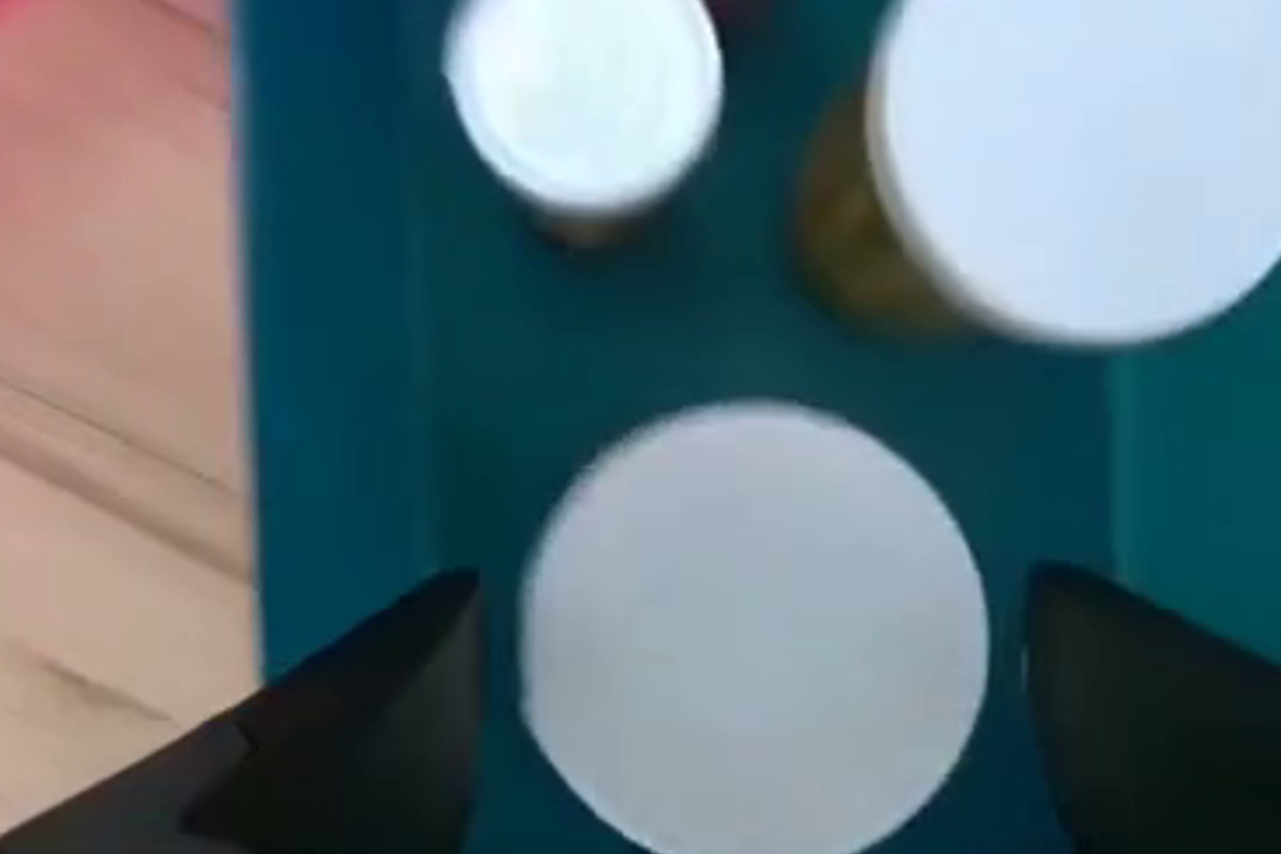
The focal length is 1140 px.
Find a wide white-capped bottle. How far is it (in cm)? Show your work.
Location: (754, 631)
Endpoints: (519, 640), (988, 640)
Size in pixels = 988 − 519 = 469 px
Real size ≈ 4.6 cm
Distance from the camera = focal length × real size ÷ size in pixels = 1140 × 4.6 ÷ 469 = 11.2 cm
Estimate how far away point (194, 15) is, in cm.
17.3
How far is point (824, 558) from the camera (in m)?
0.110
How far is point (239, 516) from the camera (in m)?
0.175
